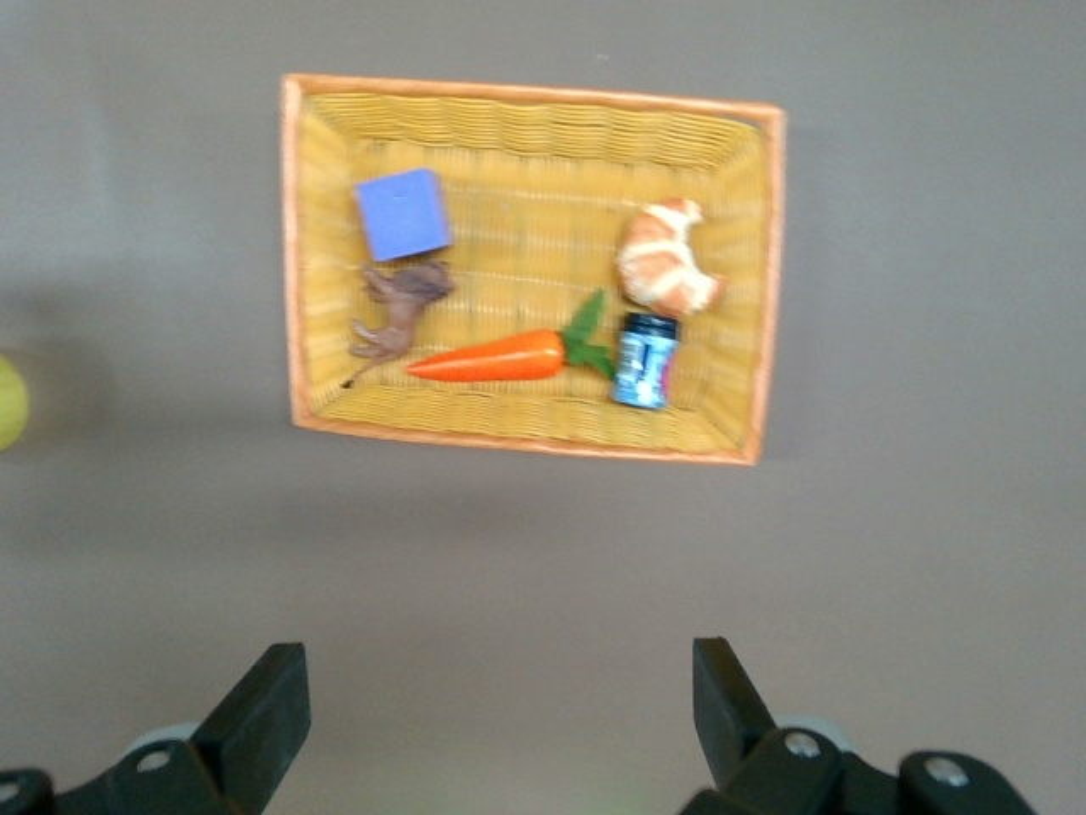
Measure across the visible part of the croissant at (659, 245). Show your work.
True span ~ 9.9 cm
Opposite edges: (648, 205), (680, 318)
Apparent span = sqrt((680 - 648)**2 + (318 - 205)**2) = 117 px
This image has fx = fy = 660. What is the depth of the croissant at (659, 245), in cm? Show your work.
Distance = focal length * true span / apparent span = 660 * 9.9 / 117 = 55.8 cm
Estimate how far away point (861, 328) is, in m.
0.591
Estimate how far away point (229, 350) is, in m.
0.611
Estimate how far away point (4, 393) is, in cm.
59.9
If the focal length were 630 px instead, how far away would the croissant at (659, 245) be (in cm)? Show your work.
Distance = focal length * true span / apparent span = 630 * 9.9 / 117 = 53.3 cm
